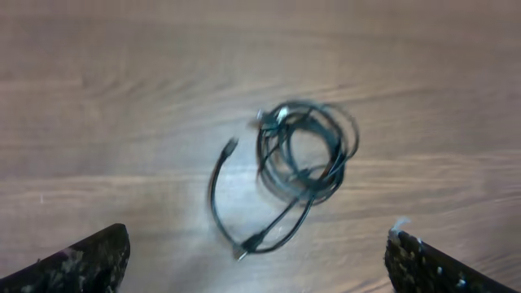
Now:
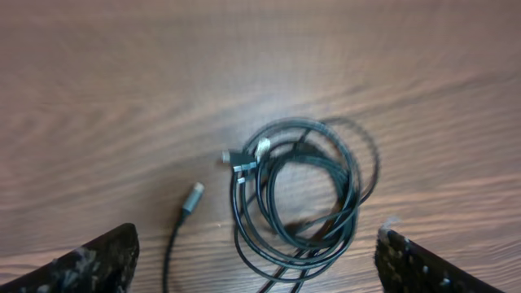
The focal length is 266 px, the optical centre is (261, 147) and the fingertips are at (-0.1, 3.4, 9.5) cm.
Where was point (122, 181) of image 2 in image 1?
[181, 130]
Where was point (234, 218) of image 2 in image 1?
[259, 163]
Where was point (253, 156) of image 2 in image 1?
[276, 120]
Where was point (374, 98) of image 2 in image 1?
[355, 93]
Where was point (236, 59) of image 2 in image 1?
[265, 58]
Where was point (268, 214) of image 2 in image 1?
[287, 160]
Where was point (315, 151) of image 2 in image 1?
[317, 123]
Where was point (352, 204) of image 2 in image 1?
[340, 160]
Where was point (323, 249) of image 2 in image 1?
[321, 190]
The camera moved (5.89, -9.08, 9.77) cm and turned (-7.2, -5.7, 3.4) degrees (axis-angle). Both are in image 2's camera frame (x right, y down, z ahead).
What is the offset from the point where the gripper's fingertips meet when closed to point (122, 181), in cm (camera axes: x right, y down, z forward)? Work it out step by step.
In image 1: (181, 130)
Lens distortion: small
Without the rotation = (181, 130) rotated by (7.2, 5.7, -3.4) degrees = (206, 101)
Shift in x = 206 − 122 = 84 px
Pixels from centre = 206 − 261 = -55 px
Depth = (focal length × move right − pixels from centre × move ahead) ÷ shift = (266 × 5.89 − (-55) × 9.77) ÷ 84 = (1566.74 − (-537.35)) ÷ 84 = 2104.09 ÷ 84 = 25.0 cm
Right of the camera ≈ -13.2 cm
Down from the camera ≈ 3.2 cm
Offset = (right, down, depth) − fingertips = (-13.2, 3.2, 25.0) − (-0.1, 3.4, 9.5) = (-13.1, -0.2, 15.5) cm
Between the fingers? no
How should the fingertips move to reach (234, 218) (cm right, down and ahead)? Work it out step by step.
In image 1: (259, 163)
Lens distortion: small
Without the rotation = (259, 163) rotated by (7.2, 5.7, -3.4) degrees = (286, 129)
Shift in y = 129 − 218 = -89 px
Pixels from centre = 129 − 147 = -18 px
Depth = (focal length × move down − pixels from centre × move ahead) ÷ shift = (266 × (-9.08) − (-18) × 9.77) ÷ (-89) = (-2415.28 − (-175.86)) ÷ (-89) = -2239.42 ÷ (-89) = 25.2 cm
Right of the camera = (x − centre x) × depth ÷ focal length = (234 − 261) × 25.2 ÷ 266 = -2.6 cm
Down from the camera = (y − centre y) × depth ÷ focal length = (218 − 147) × 25.2 ÷ 266 = 6.7 cm
Offset = (right, down, depth) − fingertips = (-2.6, 6.7, 25.2) − (-0.1, 3.4, 9.5) = (-2.5, 3.3, 15.7) cm
Between the fingers? no
